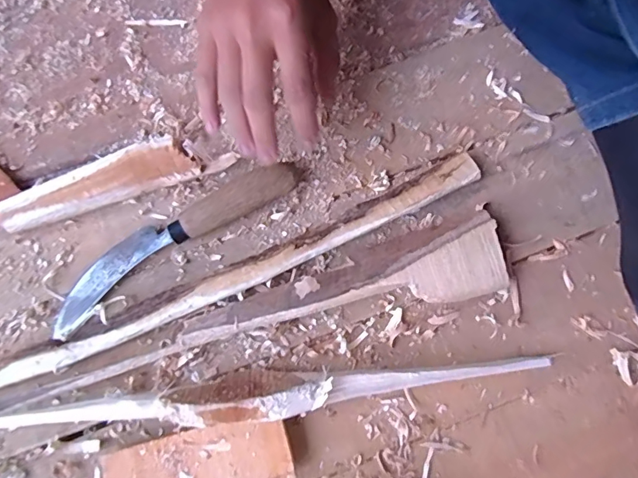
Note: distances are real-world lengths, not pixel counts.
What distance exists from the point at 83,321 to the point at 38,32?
24.6cm

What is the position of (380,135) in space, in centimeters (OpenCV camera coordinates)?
(4.8, -8.0, 35.6)

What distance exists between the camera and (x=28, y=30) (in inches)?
14.92

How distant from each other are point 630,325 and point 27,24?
523 mm

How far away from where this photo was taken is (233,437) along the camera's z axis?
303mm

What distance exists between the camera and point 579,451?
311 millimetres

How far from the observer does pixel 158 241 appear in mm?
339

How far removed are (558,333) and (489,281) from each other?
64mm

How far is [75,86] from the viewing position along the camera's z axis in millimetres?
369

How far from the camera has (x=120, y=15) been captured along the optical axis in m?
0.380

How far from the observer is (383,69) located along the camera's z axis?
363 mm

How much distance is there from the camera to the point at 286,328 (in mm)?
326

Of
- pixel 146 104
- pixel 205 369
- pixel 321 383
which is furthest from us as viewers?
pixel 146 104

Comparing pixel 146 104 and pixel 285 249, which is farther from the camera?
pixel 146 104

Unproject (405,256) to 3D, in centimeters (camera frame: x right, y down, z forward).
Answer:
(5.9, 1.1, 32.0)

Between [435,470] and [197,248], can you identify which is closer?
[435,470]

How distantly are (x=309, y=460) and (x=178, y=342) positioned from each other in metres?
0.118

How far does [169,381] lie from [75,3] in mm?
321

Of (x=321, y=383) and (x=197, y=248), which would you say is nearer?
(x=321, y=383)

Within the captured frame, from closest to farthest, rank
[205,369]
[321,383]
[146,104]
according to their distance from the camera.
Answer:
[321,383] < [205,369] < [146,104]

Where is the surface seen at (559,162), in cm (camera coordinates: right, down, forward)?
(18.2, -5.9, 35.1)

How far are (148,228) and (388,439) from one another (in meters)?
0.223

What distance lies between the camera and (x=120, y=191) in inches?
13.14
